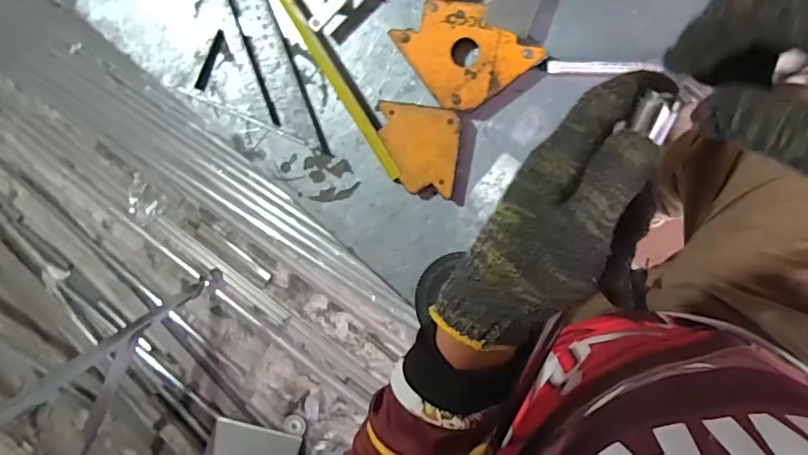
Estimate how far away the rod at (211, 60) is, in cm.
54.6
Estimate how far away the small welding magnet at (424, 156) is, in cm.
49.7
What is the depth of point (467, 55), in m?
0.484
